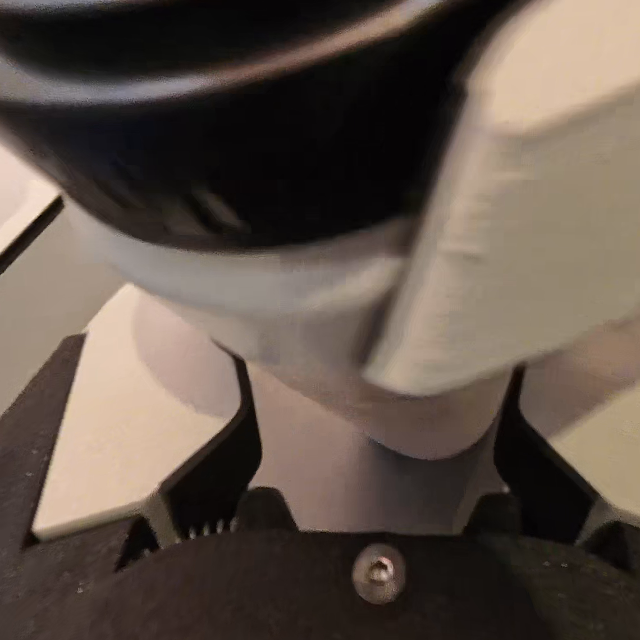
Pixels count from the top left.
How far off is the bottle located at <301, 300> from the spot at pixel <117, 221>? A rough figure will do.
19 millimeters
How far from the camera would you say the spot at pixel <311, 177> is? A rough figure will do.
33 millimeters
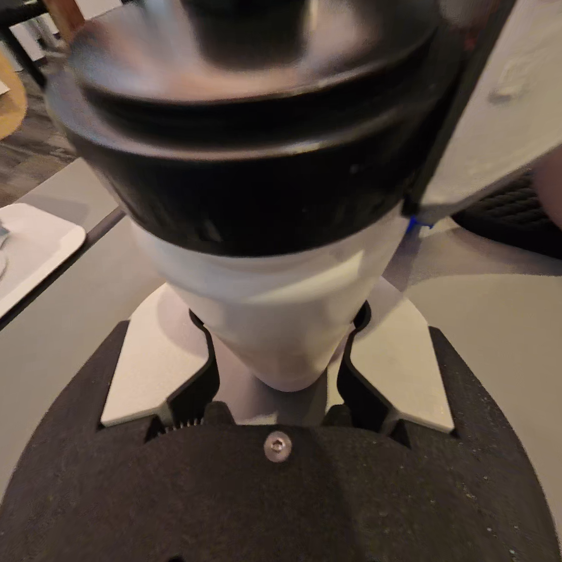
How far off is the lid located at <243, 170> from the spot at pixel <508, 257>? A rough figure will do.
344 millimeters
How far from the camera would you say the spot at pixel <45, 380> is? A rough figure will do.
215 millimeters
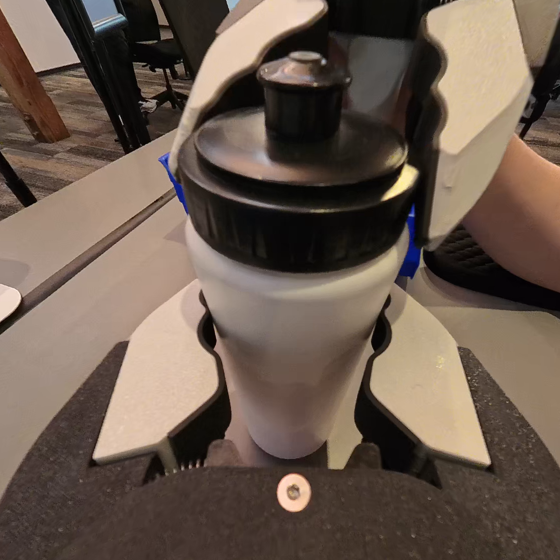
How far off is the white squeeze bottle located at <288, 343> from the spout located at <301, 99>? A rough figure will do.
62 millimeters
How far from the camera would you say the spout located at <301, 99> is? A rough figure will do.
62 millimeters
